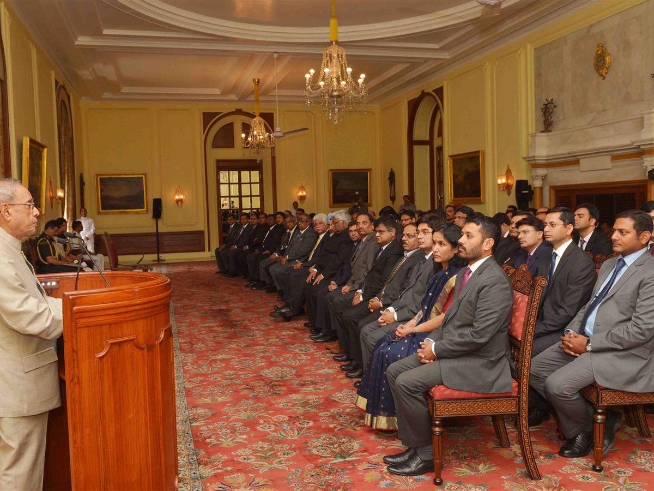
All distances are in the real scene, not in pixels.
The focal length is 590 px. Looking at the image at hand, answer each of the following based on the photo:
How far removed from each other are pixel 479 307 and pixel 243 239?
10063mm

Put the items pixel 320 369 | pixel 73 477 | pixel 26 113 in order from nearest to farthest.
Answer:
1. pixel 73 477
2. pixel 320 369
3. pixel 26 113

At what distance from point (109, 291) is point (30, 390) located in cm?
62

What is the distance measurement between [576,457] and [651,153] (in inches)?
249

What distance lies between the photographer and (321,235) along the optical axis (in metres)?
9.09

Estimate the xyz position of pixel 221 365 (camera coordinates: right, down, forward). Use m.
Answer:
(-1.08, 1.23, 5.98)

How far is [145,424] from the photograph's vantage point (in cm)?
245

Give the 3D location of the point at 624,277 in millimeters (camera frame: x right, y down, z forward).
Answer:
(1842, 201, 3674)

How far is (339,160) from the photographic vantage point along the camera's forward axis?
727 inches

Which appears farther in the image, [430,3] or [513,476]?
[430,3]

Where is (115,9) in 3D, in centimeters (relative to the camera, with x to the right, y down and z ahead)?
(-346, -387, 949)

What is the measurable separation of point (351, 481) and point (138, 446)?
146cm

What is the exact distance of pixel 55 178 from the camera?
1125 centimetres

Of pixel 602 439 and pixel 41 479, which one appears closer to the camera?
pixel 41 479

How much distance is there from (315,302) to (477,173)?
6874 mm

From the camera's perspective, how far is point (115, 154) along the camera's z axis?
1696 centimetres

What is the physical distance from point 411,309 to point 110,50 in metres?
9.43

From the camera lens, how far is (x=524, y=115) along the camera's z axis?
1130cm

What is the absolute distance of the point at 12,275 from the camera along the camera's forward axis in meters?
2.37

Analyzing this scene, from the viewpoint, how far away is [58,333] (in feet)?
7.93

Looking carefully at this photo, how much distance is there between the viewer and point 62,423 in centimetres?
292

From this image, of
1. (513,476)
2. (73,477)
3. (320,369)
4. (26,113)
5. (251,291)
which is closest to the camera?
(73,477)

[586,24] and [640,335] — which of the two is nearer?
[640,335]
